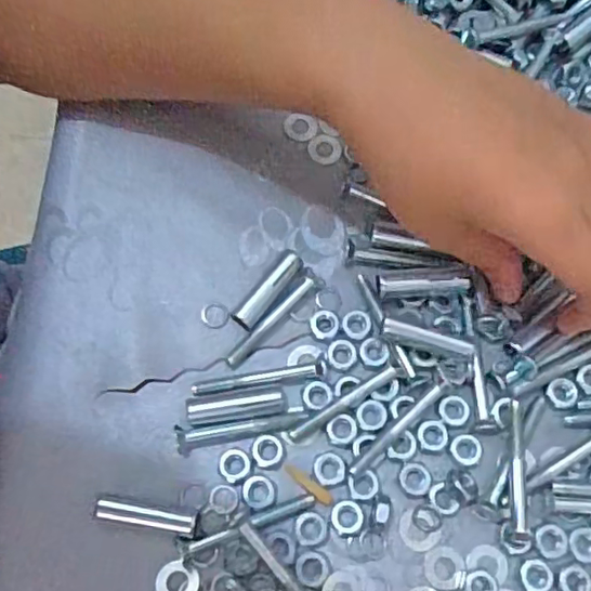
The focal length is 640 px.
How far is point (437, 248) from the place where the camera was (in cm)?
27.9

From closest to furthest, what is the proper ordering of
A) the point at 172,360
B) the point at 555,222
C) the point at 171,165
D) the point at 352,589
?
the point at 555,222 → the point at 352,589 → the point at 172,360 → the point at 171,165

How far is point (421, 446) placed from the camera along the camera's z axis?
0.868ft

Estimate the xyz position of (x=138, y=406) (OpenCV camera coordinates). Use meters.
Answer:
(-0.066, 0.046, 0.267)

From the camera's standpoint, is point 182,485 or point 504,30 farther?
point 504,30

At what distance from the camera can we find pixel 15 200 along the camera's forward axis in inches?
45.17

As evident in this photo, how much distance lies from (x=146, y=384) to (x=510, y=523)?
158 millimetres

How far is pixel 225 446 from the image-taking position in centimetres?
26.1

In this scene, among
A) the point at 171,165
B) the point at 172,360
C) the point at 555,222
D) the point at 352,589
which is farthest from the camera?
the point at 171,165

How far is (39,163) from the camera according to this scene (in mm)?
1161

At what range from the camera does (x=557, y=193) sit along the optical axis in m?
0.226

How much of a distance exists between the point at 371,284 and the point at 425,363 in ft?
0.138

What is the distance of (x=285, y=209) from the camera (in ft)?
0.997

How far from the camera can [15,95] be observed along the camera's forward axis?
1.132 metres

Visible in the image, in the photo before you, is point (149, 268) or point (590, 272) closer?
point (590, 272)

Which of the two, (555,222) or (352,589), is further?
(352,589)

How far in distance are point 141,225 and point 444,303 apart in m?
0.143

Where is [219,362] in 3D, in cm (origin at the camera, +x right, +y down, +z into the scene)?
(-3.3, 2.8, 27.4)

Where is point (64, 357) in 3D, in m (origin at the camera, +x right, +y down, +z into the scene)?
(-0.099, 0.027, 0.276)

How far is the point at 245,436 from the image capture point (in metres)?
0.263

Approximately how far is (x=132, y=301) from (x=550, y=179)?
17.8 cm

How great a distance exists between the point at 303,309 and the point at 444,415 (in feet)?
0.245

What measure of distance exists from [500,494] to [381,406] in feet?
0.192
